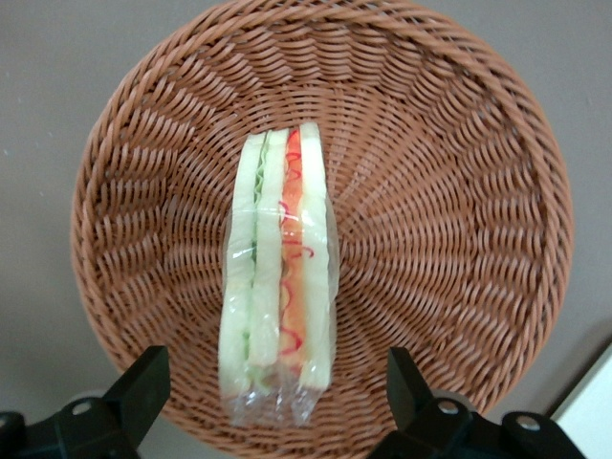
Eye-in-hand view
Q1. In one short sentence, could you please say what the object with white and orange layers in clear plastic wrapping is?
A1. It is a sandwich.

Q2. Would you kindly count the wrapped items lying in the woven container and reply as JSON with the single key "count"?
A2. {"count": 1}

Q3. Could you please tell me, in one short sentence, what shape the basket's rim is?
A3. The basket's rim is round.

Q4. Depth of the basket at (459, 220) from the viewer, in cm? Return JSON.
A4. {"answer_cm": 25.0}

